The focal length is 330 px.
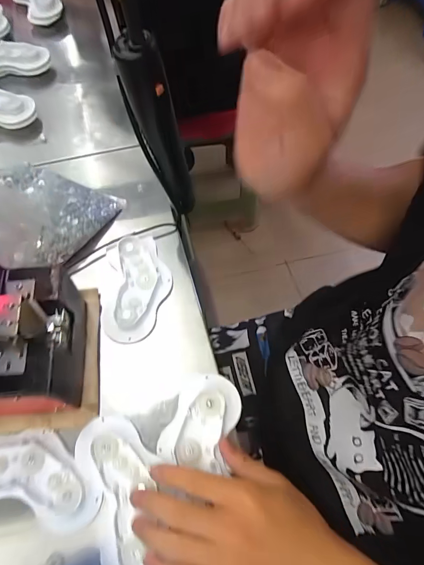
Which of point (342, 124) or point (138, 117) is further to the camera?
point (138, 117)

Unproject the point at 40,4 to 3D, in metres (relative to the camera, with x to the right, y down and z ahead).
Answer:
(-0.336, -0.516, 0.681)

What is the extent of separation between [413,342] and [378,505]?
18.8 cm

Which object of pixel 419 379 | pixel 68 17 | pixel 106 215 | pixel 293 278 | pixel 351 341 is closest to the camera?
pixel 419 379

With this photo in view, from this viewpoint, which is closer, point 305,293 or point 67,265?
point 67,265

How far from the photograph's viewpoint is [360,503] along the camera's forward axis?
0.332 metres

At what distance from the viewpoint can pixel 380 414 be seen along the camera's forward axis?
306mm

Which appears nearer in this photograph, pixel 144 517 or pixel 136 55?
pixel 144 517

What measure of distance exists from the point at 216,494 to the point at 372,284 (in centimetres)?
32.5

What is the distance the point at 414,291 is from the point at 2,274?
361 mm

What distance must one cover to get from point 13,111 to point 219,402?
21.09 inches

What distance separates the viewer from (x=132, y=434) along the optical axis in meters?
0.295

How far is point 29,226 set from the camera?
14.76 inches

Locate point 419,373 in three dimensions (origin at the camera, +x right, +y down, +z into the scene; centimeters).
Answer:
(16.5, 7.9, 27.0)

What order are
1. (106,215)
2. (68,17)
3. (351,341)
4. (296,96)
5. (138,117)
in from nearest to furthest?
(296,96), (138,117), (351,341), (106,215), (68,17)

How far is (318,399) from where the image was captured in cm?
38.3

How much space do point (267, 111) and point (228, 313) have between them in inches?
43.21

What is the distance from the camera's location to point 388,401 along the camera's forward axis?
297 mm

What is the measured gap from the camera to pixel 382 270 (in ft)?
1.433

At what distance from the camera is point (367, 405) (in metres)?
0.327

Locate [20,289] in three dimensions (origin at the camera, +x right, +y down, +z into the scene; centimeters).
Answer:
(-17.5, 1.1, 28.2)

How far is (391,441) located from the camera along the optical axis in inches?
11.60

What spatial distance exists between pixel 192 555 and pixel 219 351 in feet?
0.919
